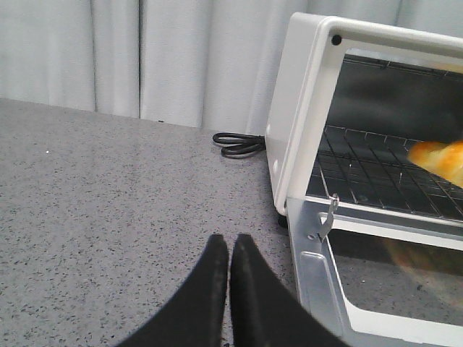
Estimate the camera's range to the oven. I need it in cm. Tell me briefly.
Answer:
The z-distance from the camera to the oven is 49.0 cm.
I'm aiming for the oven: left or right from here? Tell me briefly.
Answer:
In the photo, the oven is found to the right of the gripper.
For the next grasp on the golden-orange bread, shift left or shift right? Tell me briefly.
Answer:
From the hand's current position, the golden-orange bread is to the right.
